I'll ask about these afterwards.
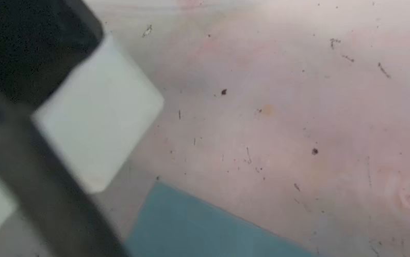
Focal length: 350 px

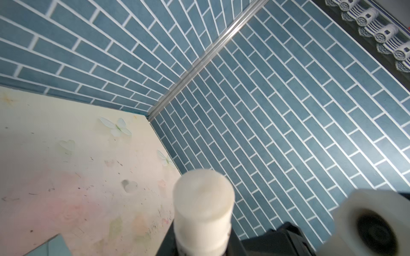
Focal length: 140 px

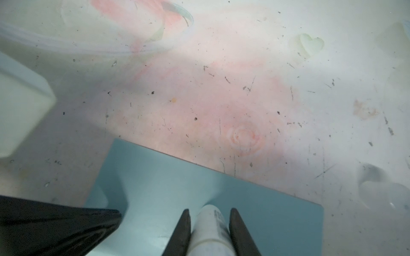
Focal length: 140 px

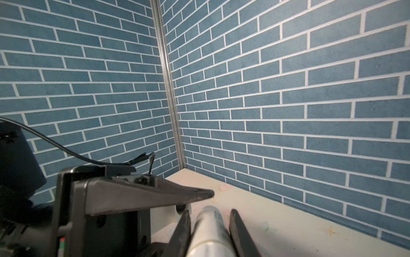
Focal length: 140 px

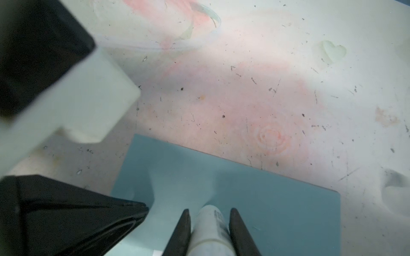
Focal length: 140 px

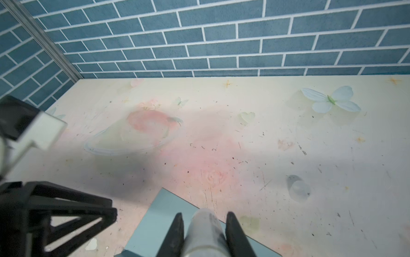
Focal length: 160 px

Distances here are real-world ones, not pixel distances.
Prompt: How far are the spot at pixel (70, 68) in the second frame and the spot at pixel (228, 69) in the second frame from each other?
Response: 22.6 inches.

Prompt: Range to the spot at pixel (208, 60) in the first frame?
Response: 8.0 inches.

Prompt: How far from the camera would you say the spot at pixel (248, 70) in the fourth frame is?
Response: 18.8 inches.

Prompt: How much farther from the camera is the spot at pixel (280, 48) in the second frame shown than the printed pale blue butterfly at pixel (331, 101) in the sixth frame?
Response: 9.4 inches.

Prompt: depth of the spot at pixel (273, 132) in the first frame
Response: 7.2 inches.

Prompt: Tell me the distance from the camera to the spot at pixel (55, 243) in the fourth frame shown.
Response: 3.5 inches.

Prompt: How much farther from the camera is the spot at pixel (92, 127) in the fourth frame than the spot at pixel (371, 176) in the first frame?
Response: 15.9 inches.

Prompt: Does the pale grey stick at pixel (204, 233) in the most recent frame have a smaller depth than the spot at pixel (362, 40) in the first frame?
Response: Yes.

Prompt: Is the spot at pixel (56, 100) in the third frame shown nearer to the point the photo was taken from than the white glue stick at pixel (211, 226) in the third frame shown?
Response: No.

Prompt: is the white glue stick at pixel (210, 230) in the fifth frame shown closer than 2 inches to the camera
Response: No.

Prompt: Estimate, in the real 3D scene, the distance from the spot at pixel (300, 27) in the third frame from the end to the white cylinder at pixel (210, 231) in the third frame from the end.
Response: 18.6 inches.

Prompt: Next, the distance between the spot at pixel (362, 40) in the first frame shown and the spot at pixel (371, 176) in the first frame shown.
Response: 3.0 inches.

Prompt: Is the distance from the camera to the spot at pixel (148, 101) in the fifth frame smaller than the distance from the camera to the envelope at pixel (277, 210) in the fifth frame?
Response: No.

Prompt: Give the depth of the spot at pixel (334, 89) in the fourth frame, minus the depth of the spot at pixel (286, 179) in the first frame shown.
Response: 6.8 inches.

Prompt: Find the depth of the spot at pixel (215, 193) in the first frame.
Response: 6.8 inches.

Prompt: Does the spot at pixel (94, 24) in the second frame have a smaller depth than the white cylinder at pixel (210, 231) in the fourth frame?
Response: No.

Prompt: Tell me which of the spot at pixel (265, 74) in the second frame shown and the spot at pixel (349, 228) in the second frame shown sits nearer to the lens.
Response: The spot at pixel (349, 228) in the second frame shown.

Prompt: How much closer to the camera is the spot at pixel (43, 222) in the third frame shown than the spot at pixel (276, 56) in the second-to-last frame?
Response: 4.3 inches.

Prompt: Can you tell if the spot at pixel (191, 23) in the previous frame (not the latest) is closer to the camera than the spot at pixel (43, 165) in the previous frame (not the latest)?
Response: No.

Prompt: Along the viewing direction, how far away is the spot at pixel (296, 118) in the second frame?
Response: 22.9 inches.

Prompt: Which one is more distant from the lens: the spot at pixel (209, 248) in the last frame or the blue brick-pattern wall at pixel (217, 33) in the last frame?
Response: The blue brick-pattern wall at pixel (217, 33) in the last frame.

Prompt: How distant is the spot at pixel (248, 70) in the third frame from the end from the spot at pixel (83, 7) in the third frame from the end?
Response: 25.5 inches.

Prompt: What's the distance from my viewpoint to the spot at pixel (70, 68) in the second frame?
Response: 15.5 inches.

